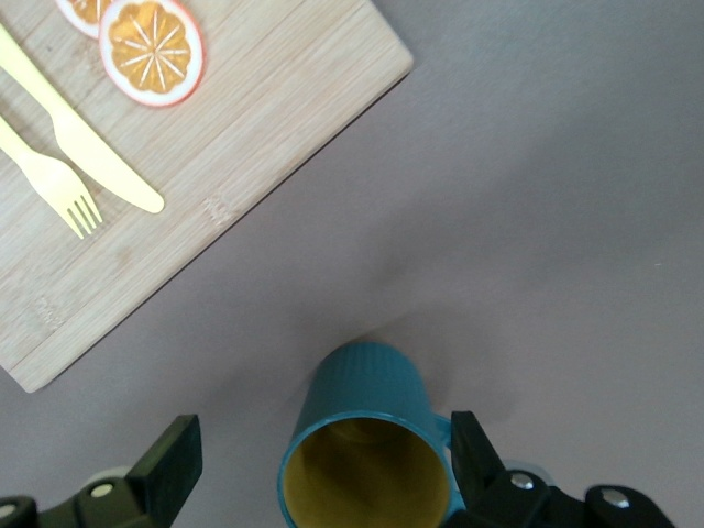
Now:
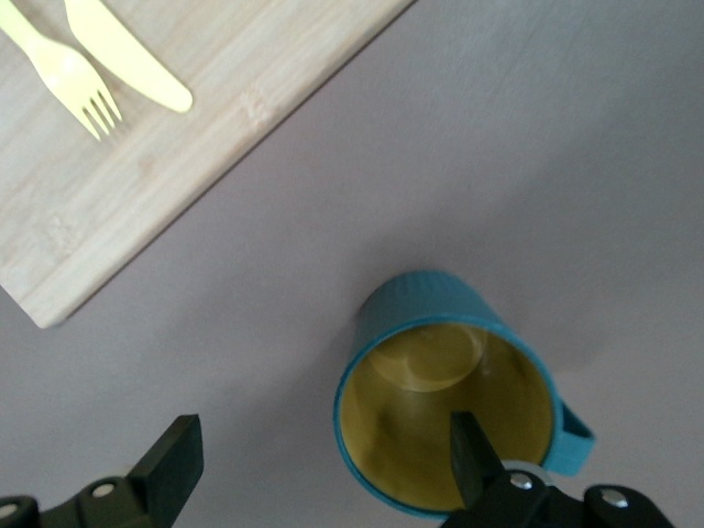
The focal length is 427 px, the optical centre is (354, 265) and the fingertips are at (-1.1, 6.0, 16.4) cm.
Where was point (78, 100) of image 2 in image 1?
[63, 203]
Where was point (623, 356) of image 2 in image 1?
[534, 412]
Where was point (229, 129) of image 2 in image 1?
[196, 227]
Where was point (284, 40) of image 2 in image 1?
[242, 155]
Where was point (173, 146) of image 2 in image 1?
[147, 240]
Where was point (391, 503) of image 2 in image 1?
out of view
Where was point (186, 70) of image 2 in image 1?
[158, 178]
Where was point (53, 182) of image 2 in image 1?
[40, 268]
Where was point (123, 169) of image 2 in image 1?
[104, 259]
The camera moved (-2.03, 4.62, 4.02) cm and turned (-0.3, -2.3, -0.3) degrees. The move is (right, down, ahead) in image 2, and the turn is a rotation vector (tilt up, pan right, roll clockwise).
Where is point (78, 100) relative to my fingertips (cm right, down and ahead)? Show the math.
Match in image 1: (63, 203)
Lens distortion: small
Without the rotation = (63, 203) rotated by (0.3, 2.3, 0.3) degrees = (88, 201)
Disparity in y = 201 - 100 = 101 px
Pixels from centre = 201 - 265 = -64 px
Depth = (focal length × move down - pixels from centre × move ahead) / disparity = (427 × 4.62 - (-64) × 4.02) / 101 = (1972.74 - (-257.28)) / 101 = 2230.02 / 101 = 22.1 cm
Right of the camera ≈ -14.5 cm
Down from the camera ≈ -8.7 cm
Offset = (right, down, depth) - fingertips = (-14.5, -8.7, 22.1) - (-1.1, 6.0, 16.4) = (-13.4, -14.7, 5.7) cm
Would the fingertips close on that exact spot? no
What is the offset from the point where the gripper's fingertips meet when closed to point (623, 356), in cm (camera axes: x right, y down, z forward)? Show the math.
Match in image 1: (534, 412)
Lens distortion: small
Without the rotation = (534, 412) rotated by (0.3, 2.3, 0.3) degrees = (553, 413)
Disparity in x = 553 - 623 = -70 px
Pixels from centre = 553 - 354 = 199 px
Depth = (focal length × move right - pixels from centre × move ahead) / disparity = (427 × (-2.03) - 199 × 4.02) / (-70) = (-866.81 - 799.98) / (-70) = -1666.79 / (-70) = 23.8 cm
Right of the camera ≈ 15.1 cm
Down from the camera ≈ 5.2 cm
Offset = (right, down, depth) - fingertips = (15.1, 5.2, 23.8) - (-1.1, 6.0, 16.4) = (16.2, -0.8, 7.4) cm
Would the fingertips close on that exact spot? no
